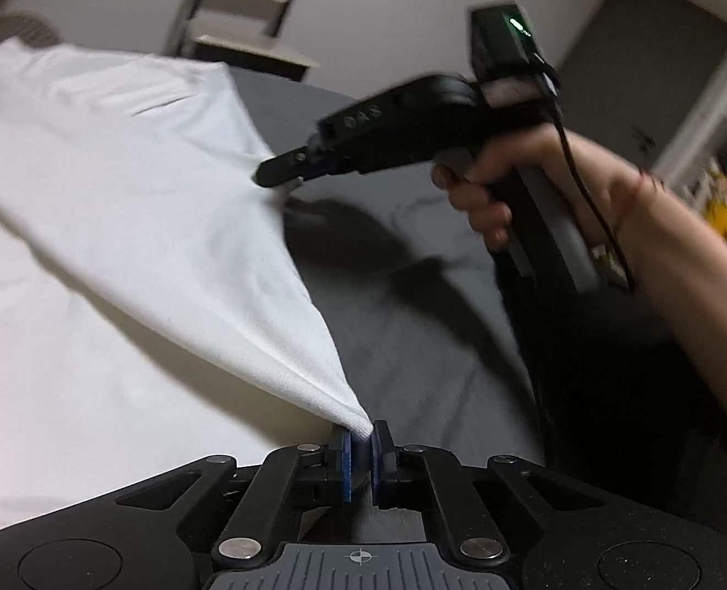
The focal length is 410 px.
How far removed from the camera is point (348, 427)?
0.431ft

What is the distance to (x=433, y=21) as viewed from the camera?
1.640 meters

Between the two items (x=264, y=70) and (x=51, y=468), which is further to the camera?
(x=264, y=70)

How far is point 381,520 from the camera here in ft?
0.469

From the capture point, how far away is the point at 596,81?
76.60 inches

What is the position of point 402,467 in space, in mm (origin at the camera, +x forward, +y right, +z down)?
(102, 10, 45)

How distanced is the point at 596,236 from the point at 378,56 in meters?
1.834

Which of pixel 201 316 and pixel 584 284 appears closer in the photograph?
pixel 201 316

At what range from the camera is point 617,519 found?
58mm

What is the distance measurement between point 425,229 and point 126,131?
246 mm

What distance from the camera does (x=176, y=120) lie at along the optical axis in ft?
0.943

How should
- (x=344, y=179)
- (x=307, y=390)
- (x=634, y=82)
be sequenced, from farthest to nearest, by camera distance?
(x=634, y=82) > (x=344, y=179) > (x=307, y=390)

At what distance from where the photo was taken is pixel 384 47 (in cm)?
166.9

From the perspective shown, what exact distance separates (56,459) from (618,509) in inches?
5.85

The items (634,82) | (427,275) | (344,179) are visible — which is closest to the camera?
(427,275)

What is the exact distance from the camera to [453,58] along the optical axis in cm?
183.8

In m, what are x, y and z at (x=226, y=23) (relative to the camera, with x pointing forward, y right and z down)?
(1.292, -0.513, -1.066)

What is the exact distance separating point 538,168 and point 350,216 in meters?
0.133

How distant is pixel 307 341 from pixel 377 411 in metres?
0.043

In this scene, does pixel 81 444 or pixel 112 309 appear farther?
pixel 112 309

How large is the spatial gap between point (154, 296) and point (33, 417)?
7.0 cm

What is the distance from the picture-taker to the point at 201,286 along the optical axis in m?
0.168

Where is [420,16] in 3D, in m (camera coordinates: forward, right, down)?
(1.600, 0.267, -1.303)
